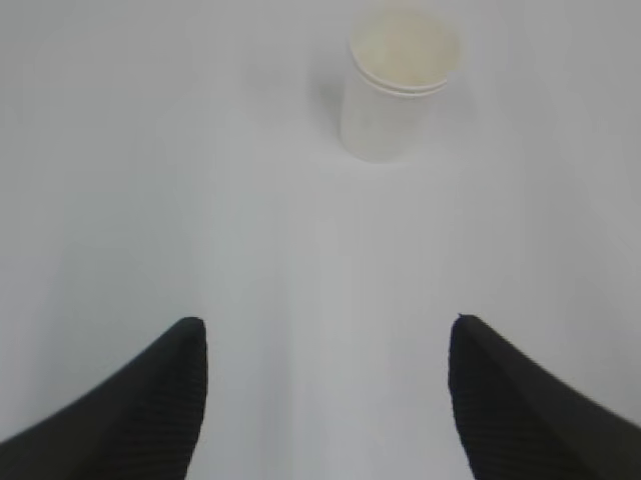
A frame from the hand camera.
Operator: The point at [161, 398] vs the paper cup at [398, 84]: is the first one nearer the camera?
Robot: Yes.
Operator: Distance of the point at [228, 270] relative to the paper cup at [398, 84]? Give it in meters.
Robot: 0.156 m.
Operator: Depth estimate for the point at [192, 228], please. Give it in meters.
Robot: 0.326 m.
